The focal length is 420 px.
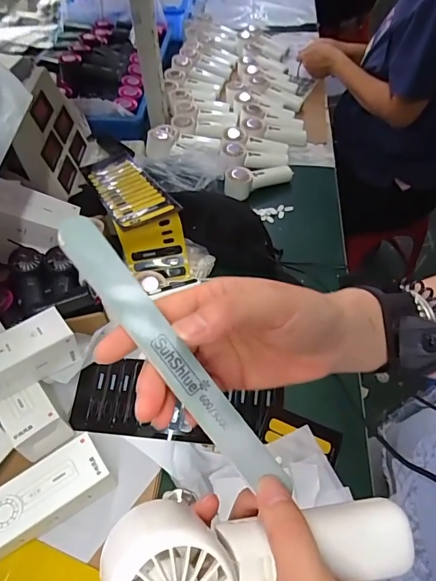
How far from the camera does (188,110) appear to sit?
1048mm

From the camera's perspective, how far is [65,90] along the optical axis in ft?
3.539

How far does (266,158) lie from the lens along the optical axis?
969 mm

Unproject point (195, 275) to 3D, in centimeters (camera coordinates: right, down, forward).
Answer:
(-4.1, -2.8, 77.1)

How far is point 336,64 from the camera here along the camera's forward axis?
1.127 m

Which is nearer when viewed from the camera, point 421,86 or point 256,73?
point 421,86

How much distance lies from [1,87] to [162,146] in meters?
0.720

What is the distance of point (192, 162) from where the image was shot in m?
0.912

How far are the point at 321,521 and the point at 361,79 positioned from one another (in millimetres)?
1127

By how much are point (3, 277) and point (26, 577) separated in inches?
18.91

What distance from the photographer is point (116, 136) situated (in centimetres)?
96.6

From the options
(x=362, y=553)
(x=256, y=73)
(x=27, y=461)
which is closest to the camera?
(x=362, y=553)

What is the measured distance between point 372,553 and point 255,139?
910 mm

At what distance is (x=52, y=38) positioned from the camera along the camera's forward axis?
1.325 metres

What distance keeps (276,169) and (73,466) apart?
0.721m

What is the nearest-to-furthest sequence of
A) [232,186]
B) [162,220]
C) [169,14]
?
[162,220], [232,186], [169,14]

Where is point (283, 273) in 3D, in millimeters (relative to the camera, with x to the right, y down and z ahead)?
(119, -30, 775)

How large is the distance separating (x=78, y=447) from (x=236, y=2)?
5.395 feet

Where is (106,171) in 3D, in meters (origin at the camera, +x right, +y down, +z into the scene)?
(-0.227, -0.241, 0.863)

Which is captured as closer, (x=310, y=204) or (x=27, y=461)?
(x=27, y=461)

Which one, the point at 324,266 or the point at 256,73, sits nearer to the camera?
the point at 324,266

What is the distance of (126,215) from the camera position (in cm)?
73.1

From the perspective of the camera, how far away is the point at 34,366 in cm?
55.1
